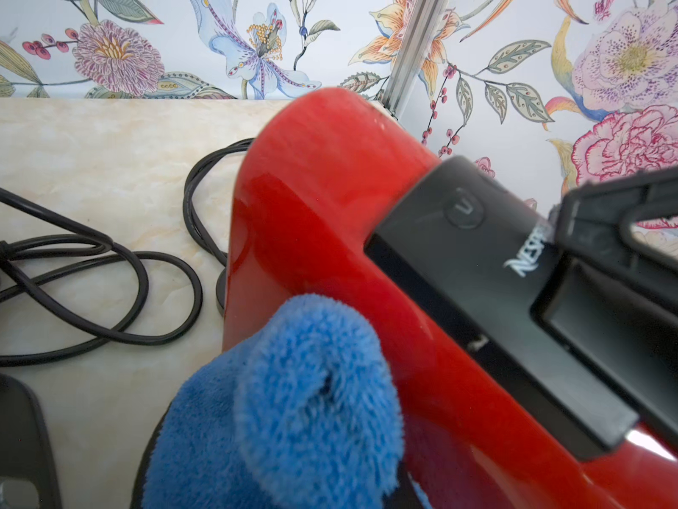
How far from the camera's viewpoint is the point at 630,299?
0.215 feet

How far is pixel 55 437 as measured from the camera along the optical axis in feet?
0.611

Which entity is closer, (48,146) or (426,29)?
(48,146)

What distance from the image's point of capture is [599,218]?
0.065 meters

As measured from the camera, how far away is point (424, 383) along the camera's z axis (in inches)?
3.13

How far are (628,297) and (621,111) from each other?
16.72 inches

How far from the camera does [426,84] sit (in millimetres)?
553

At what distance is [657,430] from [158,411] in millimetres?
249

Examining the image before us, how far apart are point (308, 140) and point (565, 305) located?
87mm

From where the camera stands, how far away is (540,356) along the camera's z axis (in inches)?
2.50

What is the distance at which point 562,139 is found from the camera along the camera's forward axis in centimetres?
38.6

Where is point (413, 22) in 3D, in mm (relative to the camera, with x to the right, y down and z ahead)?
(139, -403, 512)

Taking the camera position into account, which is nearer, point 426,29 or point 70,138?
point 70,138

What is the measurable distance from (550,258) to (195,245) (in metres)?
0.285

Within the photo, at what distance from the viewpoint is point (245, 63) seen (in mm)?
442

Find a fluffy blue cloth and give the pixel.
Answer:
[307, 397]

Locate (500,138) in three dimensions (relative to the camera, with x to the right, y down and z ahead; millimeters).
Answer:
(273, -182, 458)

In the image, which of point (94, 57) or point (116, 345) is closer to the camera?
point (116, 345)
